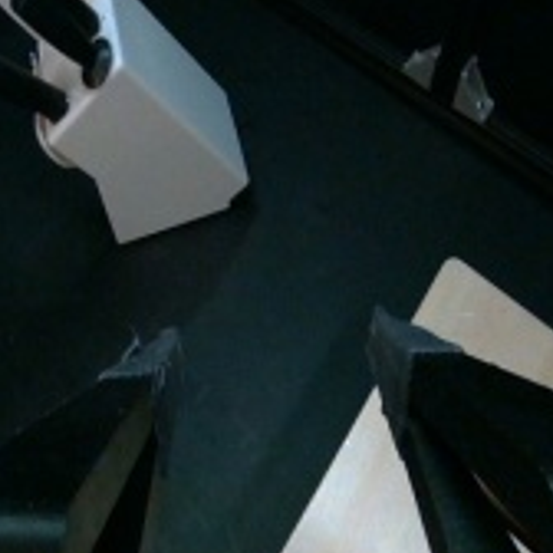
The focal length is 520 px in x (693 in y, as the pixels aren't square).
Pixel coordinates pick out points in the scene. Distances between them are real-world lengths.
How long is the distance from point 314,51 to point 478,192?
7.01 inches

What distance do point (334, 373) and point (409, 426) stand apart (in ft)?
0.743

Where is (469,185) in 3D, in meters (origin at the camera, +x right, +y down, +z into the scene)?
(0.152, -0.053, 0.414)

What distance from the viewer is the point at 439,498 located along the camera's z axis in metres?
0.114

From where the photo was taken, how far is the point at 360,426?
0.229 m

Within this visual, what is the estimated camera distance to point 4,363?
0.355 metres

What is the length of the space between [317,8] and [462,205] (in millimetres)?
190

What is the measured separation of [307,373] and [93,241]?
0.603 feet

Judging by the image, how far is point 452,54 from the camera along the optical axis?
41.2 cm

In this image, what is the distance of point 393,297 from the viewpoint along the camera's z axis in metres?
0.374

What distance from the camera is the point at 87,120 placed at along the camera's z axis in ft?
1.035

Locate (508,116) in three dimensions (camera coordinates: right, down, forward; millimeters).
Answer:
(183, -94, 415)

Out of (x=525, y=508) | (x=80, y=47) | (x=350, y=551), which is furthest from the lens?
(x=80, y=47)

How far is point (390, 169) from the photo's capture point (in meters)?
0.422

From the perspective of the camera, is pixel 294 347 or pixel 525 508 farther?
pixel 294 347

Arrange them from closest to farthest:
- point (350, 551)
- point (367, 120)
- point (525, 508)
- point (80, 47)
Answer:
point (525, 508) < point (350, 551) < point (80, 47) < point (367, 120)

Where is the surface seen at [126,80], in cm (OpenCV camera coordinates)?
(-9.0, -8.8, 30.7)

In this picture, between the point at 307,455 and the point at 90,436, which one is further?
the point at 307,455

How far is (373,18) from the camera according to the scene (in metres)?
0.447

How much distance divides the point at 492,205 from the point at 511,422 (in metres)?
0.347

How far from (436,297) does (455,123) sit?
0.215 meters

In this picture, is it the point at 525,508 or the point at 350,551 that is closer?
the point at 525,508

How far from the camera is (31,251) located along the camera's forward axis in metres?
0.395
